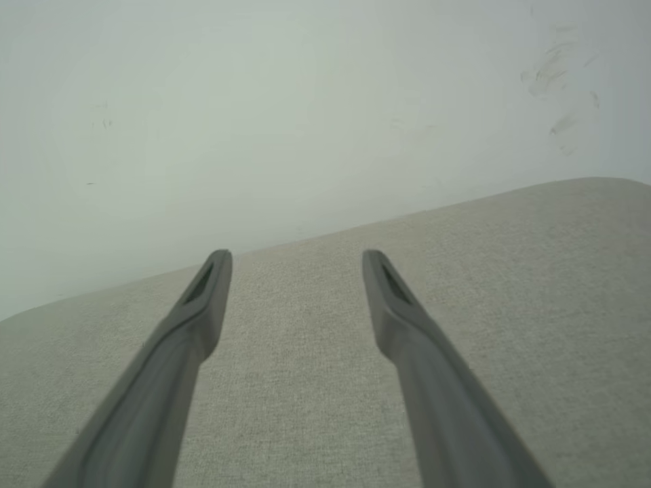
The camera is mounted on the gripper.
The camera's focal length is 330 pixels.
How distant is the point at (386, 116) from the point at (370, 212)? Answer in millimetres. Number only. 179
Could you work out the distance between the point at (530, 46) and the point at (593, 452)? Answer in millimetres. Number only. 562
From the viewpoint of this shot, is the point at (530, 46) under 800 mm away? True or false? true
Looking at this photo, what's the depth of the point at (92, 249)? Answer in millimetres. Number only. 701
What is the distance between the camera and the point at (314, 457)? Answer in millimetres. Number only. 214
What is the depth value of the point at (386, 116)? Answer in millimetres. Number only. 570
